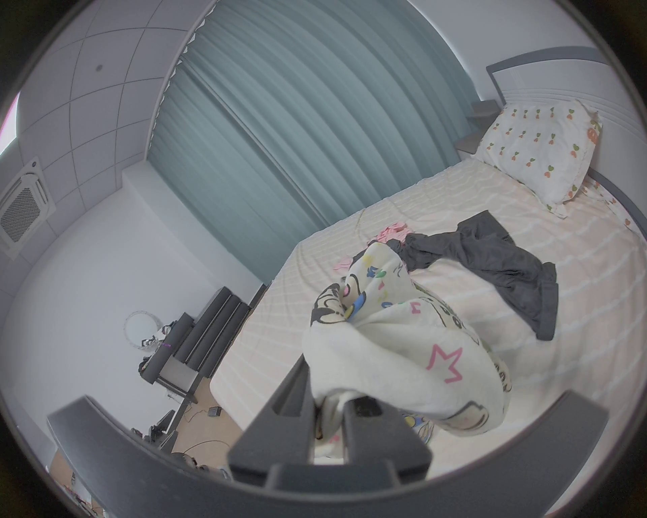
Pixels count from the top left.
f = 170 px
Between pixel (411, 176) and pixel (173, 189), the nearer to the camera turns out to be pixel (411, 176).
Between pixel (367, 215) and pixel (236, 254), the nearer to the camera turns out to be pixel (367, 215).
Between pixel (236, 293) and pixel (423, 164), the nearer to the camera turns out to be pixel (423, 164).
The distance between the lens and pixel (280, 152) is 1.39 meters.
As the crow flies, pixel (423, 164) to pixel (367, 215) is 0.66 meters.
